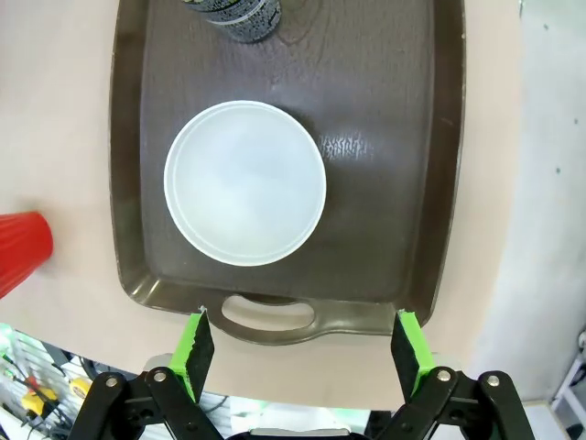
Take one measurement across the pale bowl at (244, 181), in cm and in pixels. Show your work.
Actual size ≈ 11.4 cm
Edges: (245, 101), (245, 266)
Size in pixels = 266 − 101 = 165 px
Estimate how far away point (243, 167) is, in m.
0.260
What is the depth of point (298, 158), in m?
0.254
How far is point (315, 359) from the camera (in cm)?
31.9
